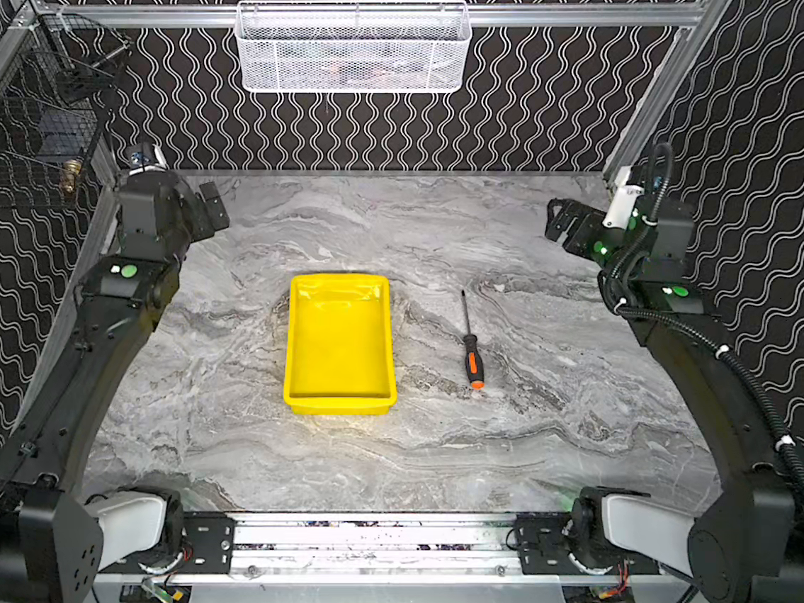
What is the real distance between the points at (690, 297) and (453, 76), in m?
0.512
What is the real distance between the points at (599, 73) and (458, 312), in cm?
56.5
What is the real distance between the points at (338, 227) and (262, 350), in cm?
31.8
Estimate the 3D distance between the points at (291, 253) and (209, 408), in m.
0.347
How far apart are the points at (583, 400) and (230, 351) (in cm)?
61.7
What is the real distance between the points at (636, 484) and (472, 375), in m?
0.285
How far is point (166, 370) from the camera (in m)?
0.933
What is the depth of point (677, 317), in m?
0.553
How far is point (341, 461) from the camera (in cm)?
83.9
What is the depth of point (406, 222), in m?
1.143
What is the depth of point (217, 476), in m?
0.822
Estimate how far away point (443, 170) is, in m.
1.267
